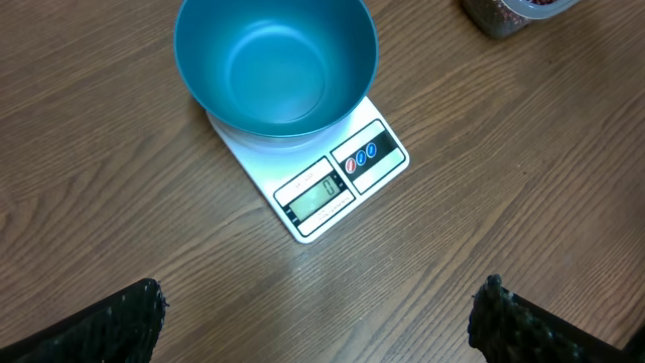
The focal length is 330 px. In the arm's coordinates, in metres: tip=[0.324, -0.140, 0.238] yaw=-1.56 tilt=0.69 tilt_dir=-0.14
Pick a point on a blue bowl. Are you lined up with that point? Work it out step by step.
Blue bowl: at (276, 56)
Going straight down, the gripper lands at: (290, 269)
Gap right in the picture ≈ -0.023 m
Gap up in the picture ≈ 0.207 m
Picture right, in the arm's axes = (cos(yaw), sin(yaw)) = (cos(-1.56), sin(-1.56)) = (0.011, -1.000)
Picture up, in the arm's axes = (-sin(yaw), cos(yaw)) = (1.000, 0.011)
Move = gap right * picture right + gap up * picture up = -0.023 * (0.011, -1.000) + 0.207 * (1.000, 0.011) = (0.207, 0.025) m
Goal = tip + move = (0.324, -0.140) + (0.207, 0.025) = (0.531, -0.115) m
Distance to move = sqrt(0.207^2 + 0.025^2) = 0.209 m
Lined up (within 0.02 m)? 0.209 >= 0.02, so no
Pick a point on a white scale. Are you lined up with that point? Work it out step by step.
White scale: at (316, 172)
Going straight down, the gripper lands at: (290, 269)
Gap right in the picture ≈ 0.023 m
Gap up in the picture ≈ 0.096 m
Picture right, in the arm's axes = (cos(yaw), sin(yaw)) = (cos(-1.56), sin(-1.56)) = (0.011, -1.000)
Picture up, in the arm's axes = (-sin(yaw), cos(yaw)) = (1.000, 0.011)
Move = gap right * picture right + gap up * picture up = 0.023 * (0.011, -1.000) + 0.096 * (1.000, 0.011) = (0.096, -0.022) m
Goal = tip + move = (0.324, -0.140) + (0.096, -0.022) = (0.420, -0.162) m
Distance to move = sqrt(0.096^2 + (-0.022)^2) = 0.098 m
Lined up (within 0.02 m)? 0.098 >= 0.02, so no
